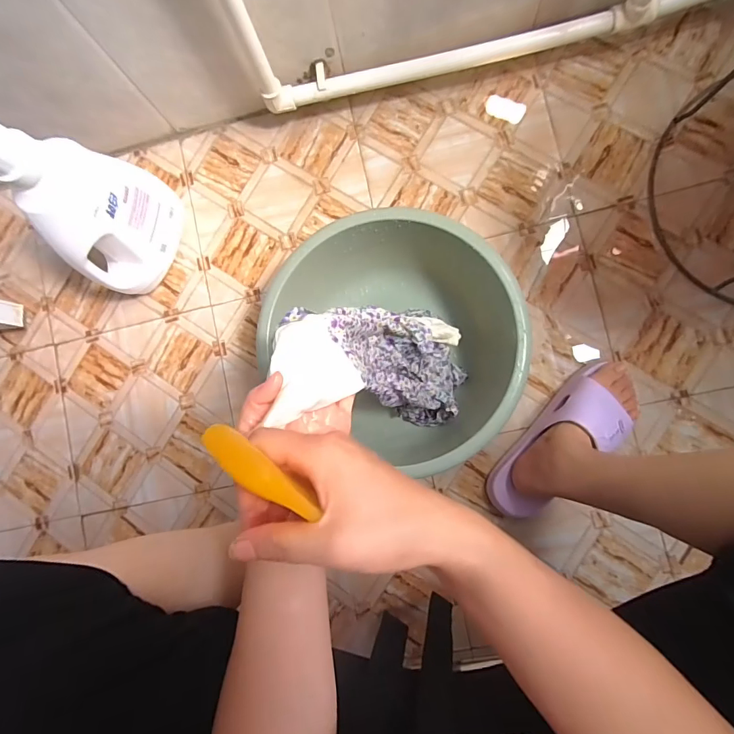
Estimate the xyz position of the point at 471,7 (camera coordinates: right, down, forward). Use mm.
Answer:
(146, -502, 564)

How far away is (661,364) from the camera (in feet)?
1.932

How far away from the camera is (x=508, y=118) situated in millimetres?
627

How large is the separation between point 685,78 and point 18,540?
50.39 inches

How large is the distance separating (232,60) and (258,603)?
2.197 ft

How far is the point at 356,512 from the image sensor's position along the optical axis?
20.4 cm

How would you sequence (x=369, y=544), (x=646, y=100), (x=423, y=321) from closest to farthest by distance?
1. (x=369, y=544)
2. (x=423, y=321)
3. (x=646, y=100)

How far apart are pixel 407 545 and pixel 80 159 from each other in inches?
22.41

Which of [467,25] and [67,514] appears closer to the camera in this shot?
[467,25]

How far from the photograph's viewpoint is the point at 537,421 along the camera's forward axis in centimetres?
59.0

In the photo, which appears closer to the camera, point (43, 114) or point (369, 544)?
point (369, 544)

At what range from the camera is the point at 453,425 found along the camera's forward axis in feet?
1.869

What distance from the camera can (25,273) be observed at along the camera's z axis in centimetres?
70.3

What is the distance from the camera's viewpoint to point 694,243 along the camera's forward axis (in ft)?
1.912

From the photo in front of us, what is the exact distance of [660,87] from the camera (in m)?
0.596

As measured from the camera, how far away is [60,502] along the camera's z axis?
68.9 centimetres

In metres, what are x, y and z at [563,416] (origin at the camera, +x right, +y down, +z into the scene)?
(0.270, 0.068, 0.556)

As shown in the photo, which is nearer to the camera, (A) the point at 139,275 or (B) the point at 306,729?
(B) the point at 306,729

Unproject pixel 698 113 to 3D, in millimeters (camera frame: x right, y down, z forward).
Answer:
(482, -368, 586)

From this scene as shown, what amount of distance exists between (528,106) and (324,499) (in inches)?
26.84

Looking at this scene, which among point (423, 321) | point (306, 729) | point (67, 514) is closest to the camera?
point (306, 729)

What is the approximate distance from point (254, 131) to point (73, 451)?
0.620 metres

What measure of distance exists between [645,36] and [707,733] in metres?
0.820
